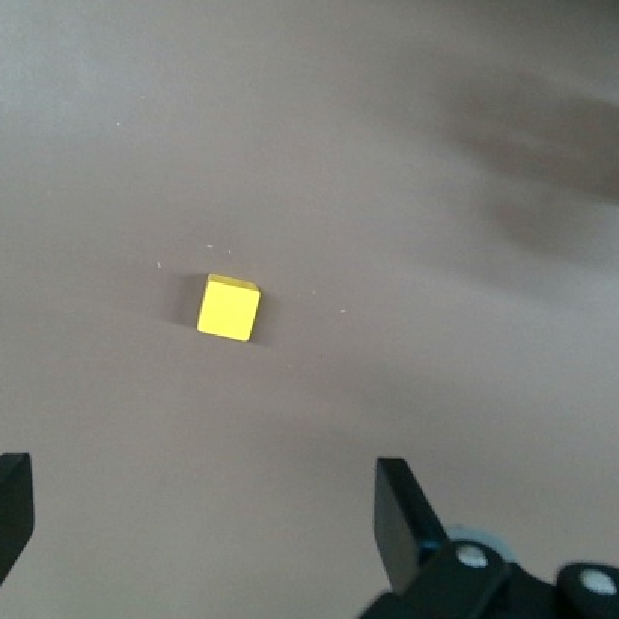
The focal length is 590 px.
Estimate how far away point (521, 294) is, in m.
0.609
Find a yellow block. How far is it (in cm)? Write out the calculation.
Pixel: (228, 307)
Opposite edges: (222, 336), (235, 277)
Apparent size = sqrt((235 - 222)**2 + (336 - 277)**2) = 60 px
Physical size ~ 5.8 cm
Depth = focal length * physical size / apparent size = 590 * 5.8 / 60 = 57.0 cm
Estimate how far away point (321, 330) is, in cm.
60.5
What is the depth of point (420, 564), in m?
0.112
